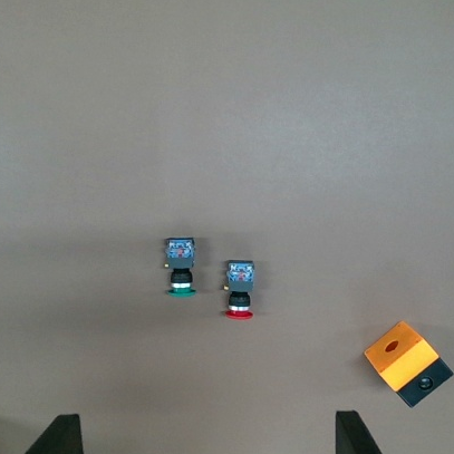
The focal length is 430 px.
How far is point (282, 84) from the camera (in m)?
0.552
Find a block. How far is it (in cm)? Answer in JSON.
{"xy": [405, 360], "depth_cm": 54.2}
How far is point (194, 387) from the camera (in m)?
0.632
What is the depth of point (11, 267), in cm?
60.0
